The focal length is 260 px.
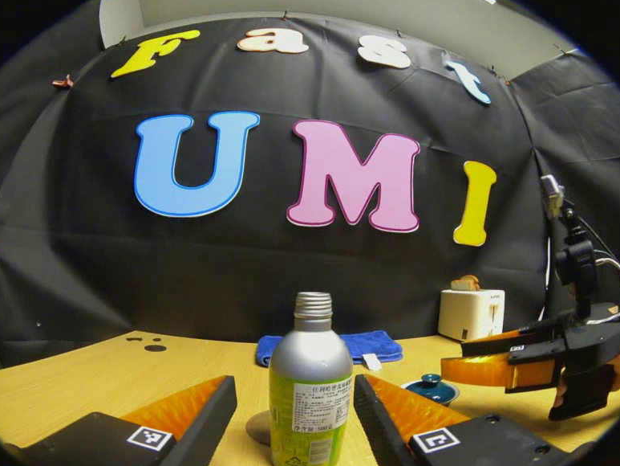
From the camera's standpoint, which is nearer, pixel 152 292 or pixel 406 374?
pixel 406 374

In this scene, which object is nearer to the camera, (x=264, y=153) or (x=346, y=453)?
(x=346, y=453)

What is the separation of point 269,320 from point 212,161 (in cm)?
47.0

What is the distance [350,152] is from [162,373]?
2.308 feet

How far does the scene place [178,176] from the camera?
572mm

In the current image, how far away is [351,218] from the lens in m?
0.61

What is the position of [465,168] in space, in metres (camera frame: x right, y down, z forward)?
(0.497, -0.249, 0.694)

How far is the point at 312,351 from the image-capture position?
0.477 feet

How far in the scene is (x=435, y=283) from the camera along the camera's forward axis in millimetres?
666

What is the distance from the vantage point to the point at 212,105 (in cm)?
60.8

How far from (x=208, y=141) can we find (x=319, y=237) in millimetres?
400

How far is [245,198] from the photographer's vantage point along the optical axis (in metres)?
0.59

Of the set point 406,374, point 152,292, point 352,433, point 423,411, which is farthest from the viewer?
point 152,292

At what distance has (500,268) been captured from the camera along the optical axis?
26.35 inches

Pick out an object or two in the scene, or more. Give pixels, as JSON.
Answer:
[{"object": "water bottle", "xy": [310, 392]}]

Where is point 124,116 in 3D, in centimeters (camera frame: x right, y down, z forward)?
(-56.9, -44.3, 57.5)

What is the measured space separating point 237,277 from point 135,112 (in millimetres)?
674

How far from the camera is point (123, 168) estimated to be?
55.9cm
